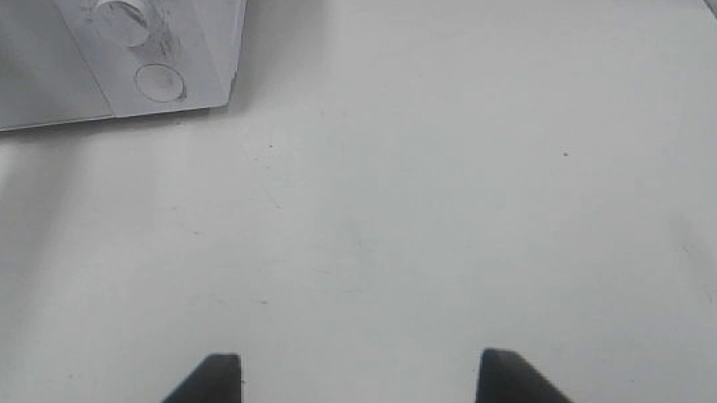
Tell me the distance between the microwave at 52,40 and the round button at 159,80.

8 centimeters

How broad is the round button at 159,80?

4 centimeters

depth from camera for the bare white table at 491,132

50 centimeters

